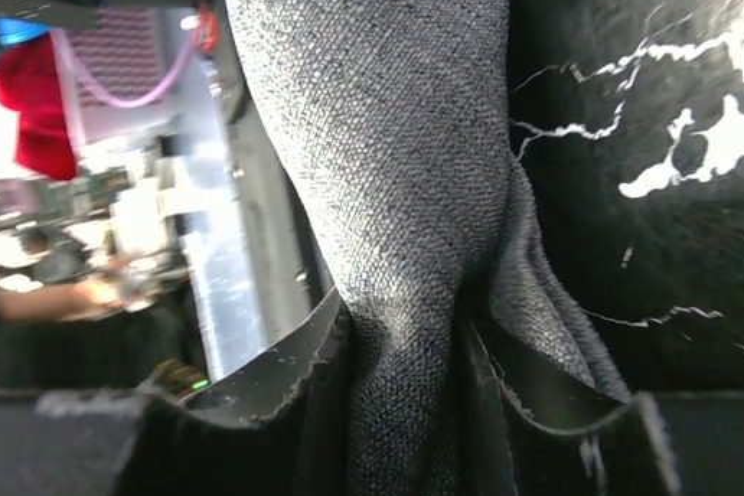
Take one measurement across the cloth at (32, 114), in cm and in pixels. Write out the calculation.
Physical size ≈ 13.3 cm
Edge pixels: (18, 44), (44, 174)
Size in pixels = √((44 - 18)² + (174 - 44)²) = 133 px
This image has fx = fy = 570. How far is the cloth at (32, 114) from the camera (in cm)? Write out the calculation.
Distance = focal length · physical size / size in pixels = 570 · 13.3 / 133 = 57.0 cm
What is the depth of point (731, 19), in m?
0.077
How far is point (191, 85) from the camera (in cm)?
53.5
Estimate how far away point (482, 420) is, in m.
0.085
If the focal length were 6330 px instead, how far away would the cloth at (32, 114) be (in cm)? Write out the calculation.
Distance = focal length · physical size / size in pixels = 6330 · 13.3 / 133 = 633.0 cm
